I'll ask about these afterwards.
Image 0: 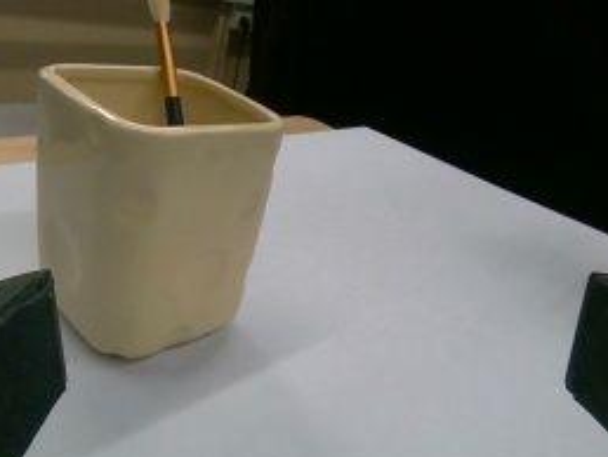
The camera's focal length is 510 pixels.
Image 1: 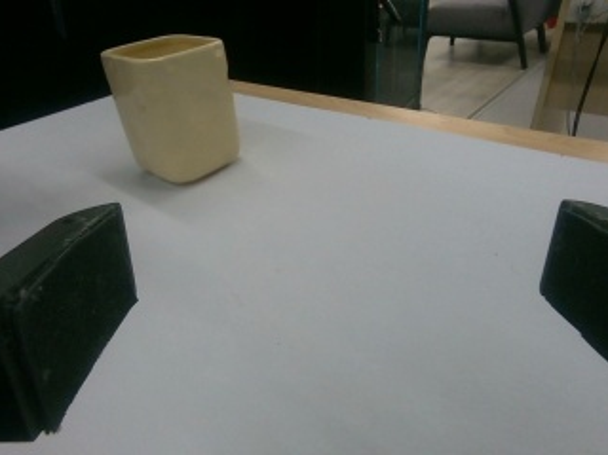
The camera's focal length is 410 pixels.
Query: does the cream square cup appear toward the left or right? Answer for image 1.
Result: left
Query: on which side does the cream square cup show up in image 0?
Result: left
